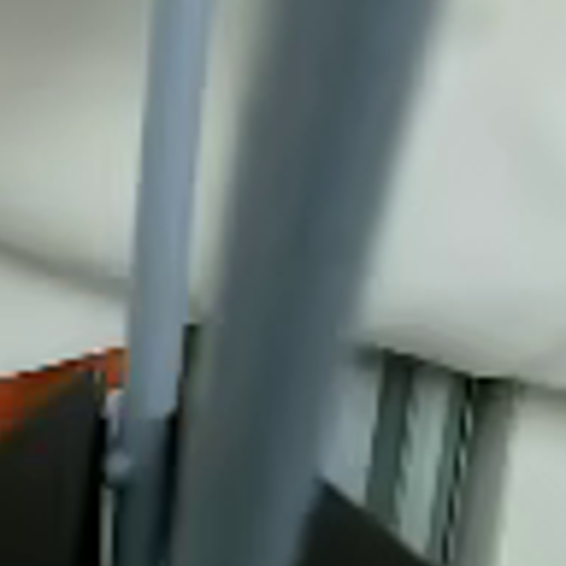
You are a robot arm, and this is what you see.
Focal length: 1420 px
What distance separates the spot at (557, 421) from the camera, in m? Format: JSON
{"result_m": 0.320}
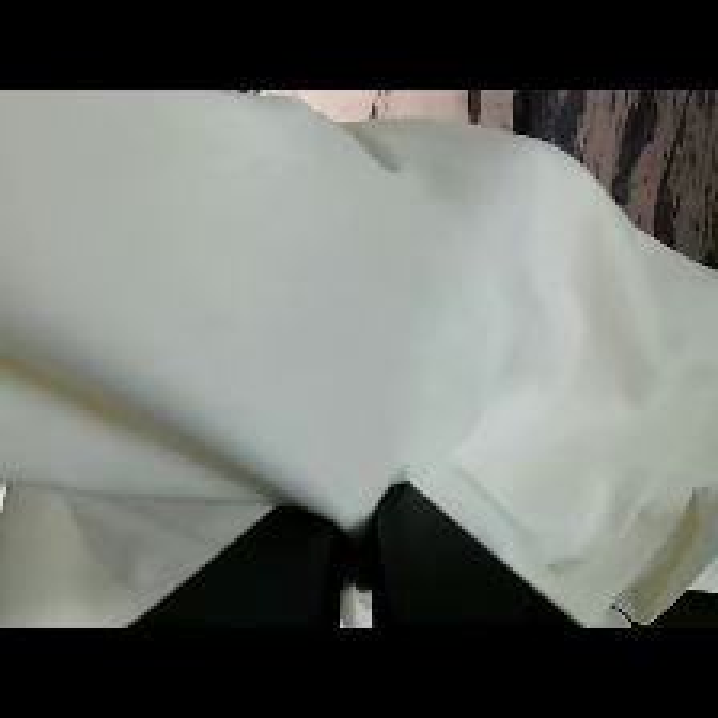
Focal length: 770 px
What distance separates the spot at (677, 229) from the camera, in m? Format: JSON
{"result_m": 0.441}
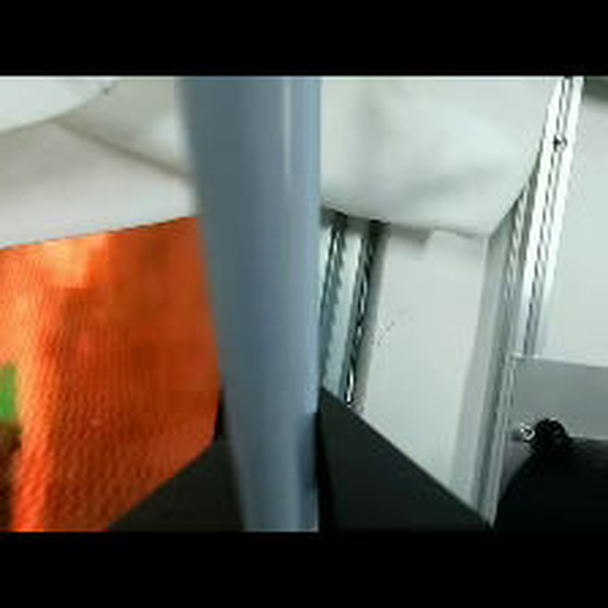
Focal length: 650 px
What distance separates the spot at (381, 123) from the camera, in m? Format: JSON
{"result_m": 0.300}
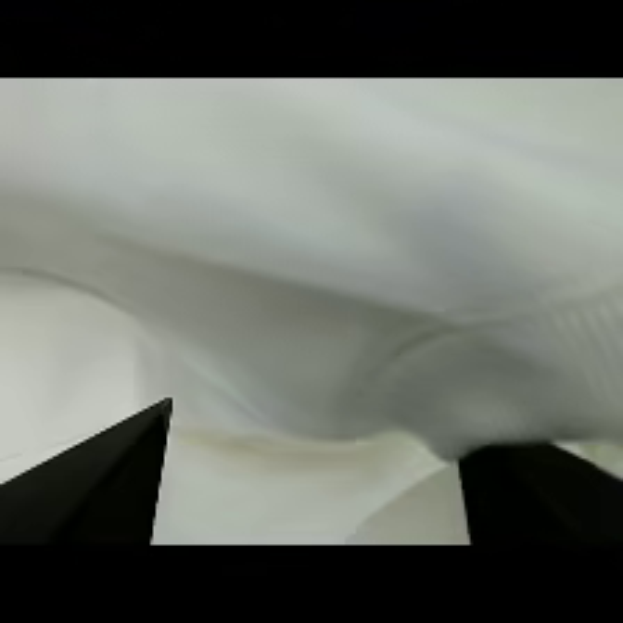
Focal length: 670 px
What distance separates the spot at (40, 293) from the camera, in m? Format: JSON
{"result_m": 0.253}
